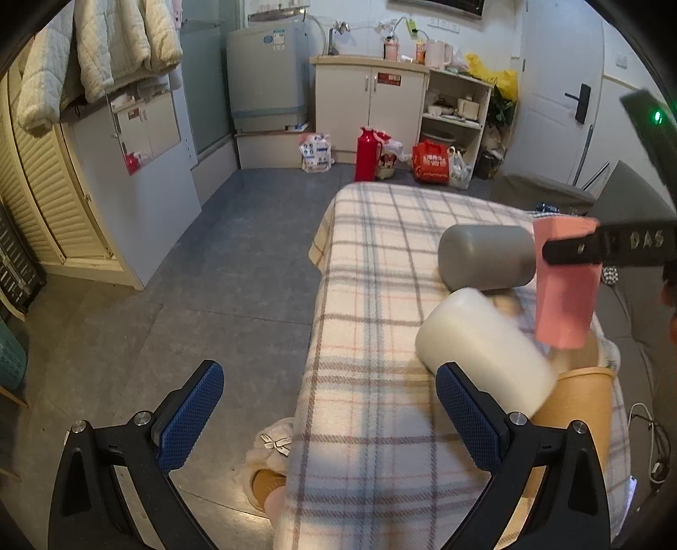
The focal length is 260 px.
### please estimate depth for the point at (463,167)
56.1 inches

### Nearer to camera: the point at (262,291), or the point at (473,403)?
the point at (473,403)

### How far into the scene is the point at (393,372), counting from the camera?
7.7 inches

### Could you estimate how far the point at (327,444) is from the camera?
6.3 inches

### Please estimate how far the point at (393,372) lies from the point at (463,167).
68.1 inches

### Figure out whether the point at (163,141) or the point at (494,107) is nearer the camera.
the point at (163,141)

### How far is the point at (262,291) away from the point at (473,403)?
35.3 inches

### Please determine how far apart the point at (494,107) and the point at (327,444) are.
84.5 inches

